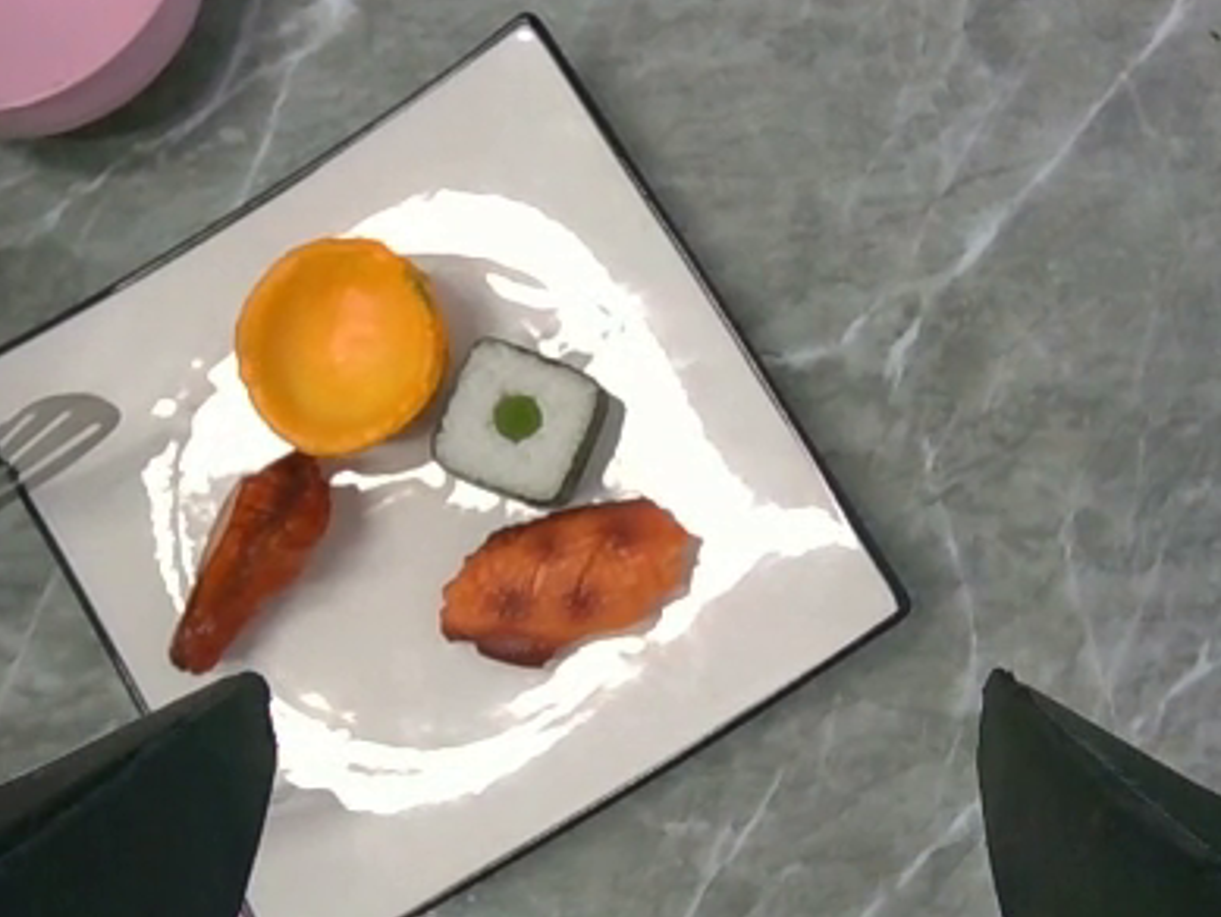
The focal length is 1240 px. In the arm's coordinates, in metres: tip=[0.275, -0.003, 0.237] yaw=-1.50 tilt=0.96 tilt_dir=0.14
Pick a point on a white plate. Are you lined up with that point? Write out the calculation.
White plate: pixel (431, 761)
Where the gripper would land if lowered vertically: (719, 677)
Error right in the image ~ -0.086 m
Error up in the image ~ -0.025 m
Image right, in the arm's axes = (cos(yaw), sin(yaw)) = (cos(-1.50), sin(-1.50)) = (0.071, -0.997)
Image up, in the arm's axes = (-sin(yaw), cos(yaw)) = (0.997, 0.071)
Move = error right * image right + error up * image up = -0.086 * (0.071, -0.997) + (-0.025) * (0.997, 0.071) = (-0.031, 0.084) m
Goal = tip + move = (0.275, -0.003) + (-0.031, 0.084) = (0.244, 0.081) m
Length of the move = sqrt((-0.031)**2 + 0.084**2) = 0.090 m
Lined up (within 0.02 m)? 0.090 >= 0.02, so no
